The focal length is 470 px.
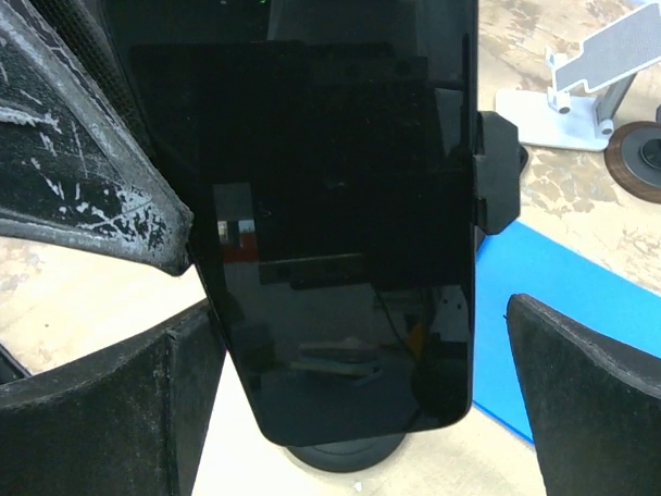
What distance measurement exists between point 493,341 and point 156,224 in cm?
32.5

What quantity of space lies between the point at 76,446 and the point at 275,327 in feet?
0.166

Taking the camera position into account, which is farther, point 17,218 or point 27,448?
point 17,218

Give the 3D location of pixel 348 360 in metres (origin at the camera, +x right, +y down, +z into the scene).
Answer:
(0.005, 0.029, 0.123)

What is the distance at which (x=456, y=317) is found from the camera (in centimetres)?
11.8

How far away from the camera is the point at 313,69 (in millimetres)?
95

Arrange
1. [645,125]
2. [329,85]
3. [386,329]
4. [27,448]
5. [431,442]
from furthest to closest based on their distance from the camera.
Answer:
[645,125]
[431,442]
[386,329]
[329,85]
[27,448]

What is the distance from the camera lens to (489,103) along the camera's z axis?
476 mm

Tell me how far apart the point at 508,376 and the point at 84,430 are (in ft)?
1.102

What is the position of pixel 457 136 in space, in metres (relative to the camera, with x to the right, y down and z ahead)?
(0.027, -0.024, 0.100)

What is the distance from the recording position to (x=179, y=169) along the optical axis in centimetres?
10.4

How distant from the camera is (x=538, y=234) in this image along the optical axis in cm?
40.7

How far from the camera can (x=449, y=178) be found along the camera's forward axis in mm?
103

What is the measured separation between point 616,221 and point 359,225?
1.291 ft

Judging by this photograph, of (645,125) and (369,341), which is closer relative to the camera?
(369,341)

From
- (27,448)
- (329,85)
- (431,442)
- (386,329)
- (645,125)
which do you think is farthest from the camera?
(645,125)

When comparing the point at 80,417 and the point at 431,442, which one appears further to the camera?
the point at 431,442

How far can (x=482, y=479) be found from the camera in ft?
1.079

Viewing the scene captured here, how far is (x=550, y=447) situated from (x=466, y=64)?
0.298 feet

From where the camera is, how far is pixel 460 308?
0.117 meters

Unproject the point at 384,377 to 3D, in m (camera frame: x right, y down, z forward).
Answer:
(0.015, 0.035, 0.126)

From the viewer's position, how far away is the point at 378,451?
1.098 feet

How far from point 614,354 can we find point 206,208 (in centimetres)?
9.1
